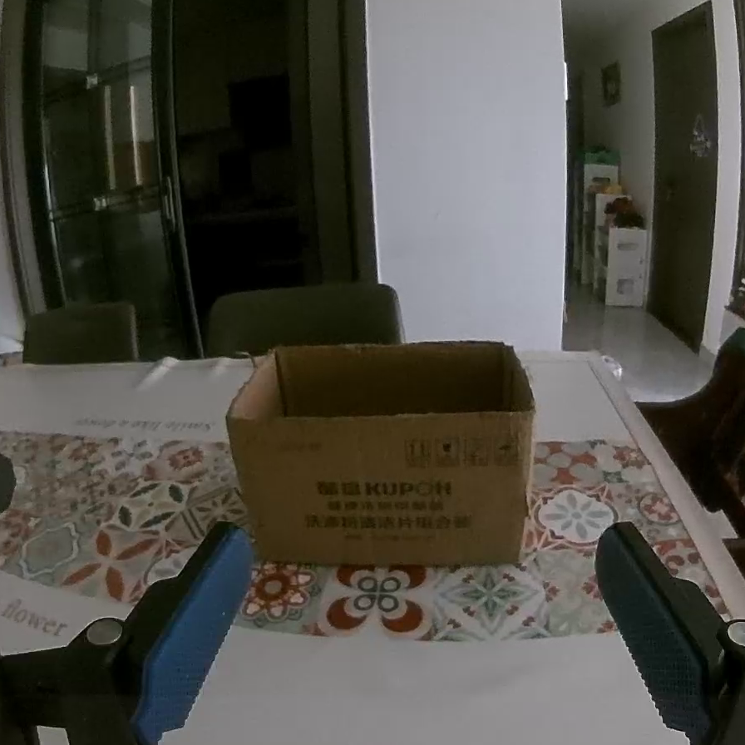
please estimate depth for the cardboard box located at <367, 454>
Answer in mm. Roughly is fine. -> 371
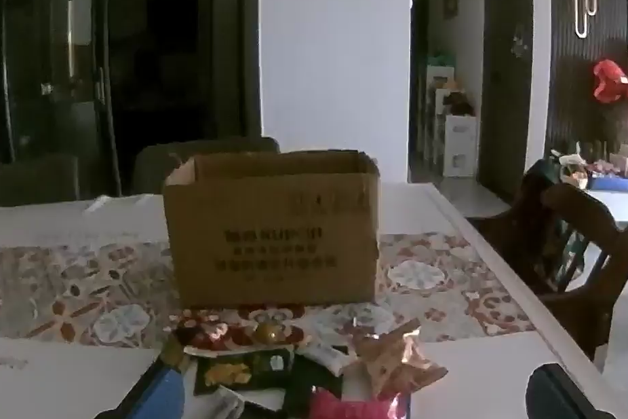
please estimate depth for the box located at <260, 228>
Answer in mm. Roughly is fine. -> 430
